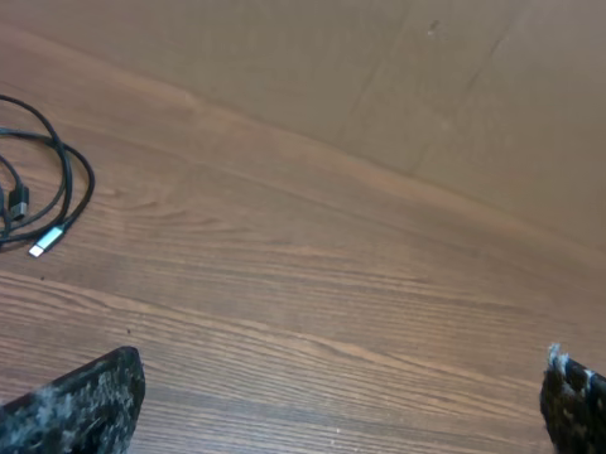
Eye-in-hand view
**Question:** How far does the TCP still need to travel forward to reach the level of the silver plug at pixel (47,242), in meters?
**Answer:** 0.218

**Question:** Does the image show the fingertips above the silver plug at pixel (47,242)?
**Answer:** no

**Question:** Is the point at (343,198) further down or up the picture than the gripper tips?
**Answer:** up

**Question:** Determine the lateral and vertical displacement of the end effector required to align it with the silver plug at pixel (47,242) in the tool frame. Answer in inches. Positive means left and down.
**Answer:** 9.5, 3.2

